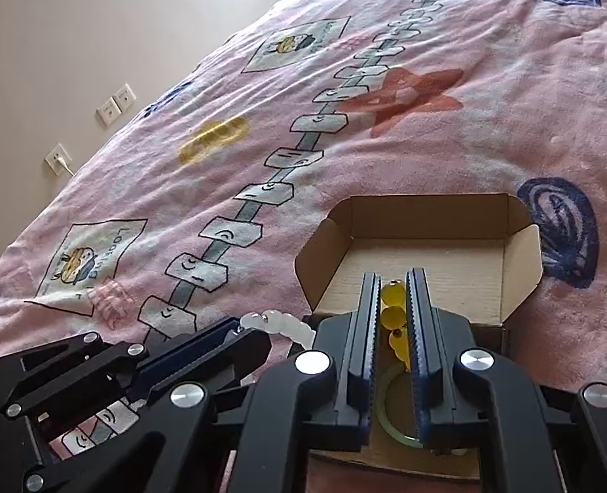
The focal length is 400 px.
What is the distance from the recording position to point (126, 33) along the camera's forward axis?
143.6cm

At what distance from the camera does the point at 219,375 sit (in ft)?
0.466

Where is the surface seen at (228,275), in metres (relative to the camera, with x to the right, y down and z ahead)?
(-0.076, 0.030, 0.399)

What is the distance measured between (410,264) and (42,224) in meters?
0.646

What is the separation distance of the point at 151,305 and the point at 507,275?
34.8cm

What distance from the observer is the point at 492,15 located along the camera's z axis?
0.543 meters

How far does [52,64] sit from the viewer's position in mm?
1242

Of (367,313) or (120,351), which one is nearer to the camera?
(367,313)

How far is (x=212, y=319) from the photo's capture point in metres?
0.376

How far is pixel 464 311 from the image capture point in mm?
261

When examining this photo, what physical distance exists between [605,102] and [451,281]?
0.298m

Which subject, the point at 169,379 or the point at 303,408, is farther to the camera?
the point at 169,379

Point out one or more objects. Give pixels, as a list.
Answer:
- green bangle (394,417)
- yellow bead bracelet (394,312)

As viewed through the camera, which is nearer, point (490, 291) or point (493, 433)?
point (493, 433)

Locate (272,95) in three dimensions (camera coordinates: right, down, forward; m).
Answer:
(-0.056, -0.235, 0.608)

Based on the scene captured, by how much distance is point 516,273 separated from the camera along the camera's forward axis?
25.8cm

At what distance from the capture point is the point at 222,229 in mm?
452

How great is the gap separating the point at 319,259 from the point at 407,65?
1.168 ft
